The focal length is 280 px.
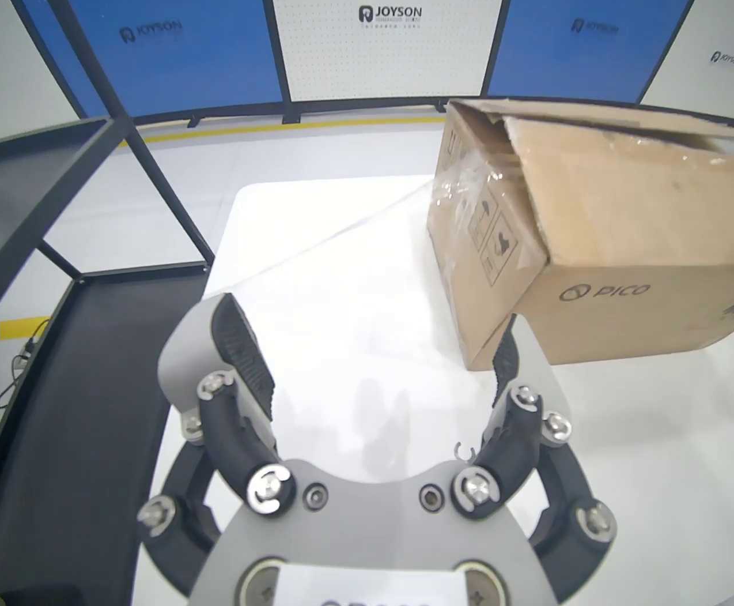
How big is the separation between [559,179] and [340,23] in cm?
228.8

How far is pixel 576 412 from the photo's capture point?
25.7cm

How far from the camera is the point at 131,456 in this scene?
0.401 m

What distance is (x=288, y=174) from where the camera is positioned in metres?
1.676

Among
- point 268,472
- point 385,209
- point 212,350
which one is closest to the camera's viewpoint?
point 268,472

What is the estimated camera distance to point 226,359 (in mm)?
86

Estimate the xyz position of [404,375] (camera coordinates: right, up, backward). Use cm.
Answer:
(3.9, -7.5, -28.6)

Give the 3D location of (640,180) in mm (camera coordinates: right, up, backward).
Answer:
(192, 87, -175)

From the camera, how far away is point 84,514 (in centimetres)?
32.8

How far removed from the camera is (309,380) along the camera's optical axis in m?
0.284

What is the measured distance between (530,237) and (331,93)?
239.1cm

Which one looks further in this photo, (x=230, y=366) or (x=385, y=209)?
(x=385, y=209)

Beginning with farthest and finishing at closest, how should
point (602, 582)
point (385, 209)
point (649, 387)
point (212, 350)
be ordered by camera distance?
point (385, 209)
point (649, 387)
point (602, 582)
point (212, 350)

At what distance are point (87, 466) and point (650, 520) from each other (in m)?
0.699

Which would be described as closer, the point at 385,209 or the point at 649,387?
the point at 649,387

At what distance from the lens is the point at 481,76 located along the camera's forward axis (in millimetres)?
1935

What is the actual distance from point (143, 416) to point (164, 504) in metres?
0.519

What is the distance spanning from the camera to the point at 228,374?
81 mm

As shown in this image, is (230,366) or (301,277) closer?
(230,366)

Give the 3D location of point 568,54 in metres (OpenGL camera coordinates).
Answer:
(1.472, 1.826, -1.798)

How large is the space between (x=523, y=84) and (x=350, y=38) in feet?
4.368

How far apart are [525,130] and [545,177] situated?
1.76 inches

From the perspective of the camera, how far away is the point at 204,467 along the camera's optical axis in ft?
0.260
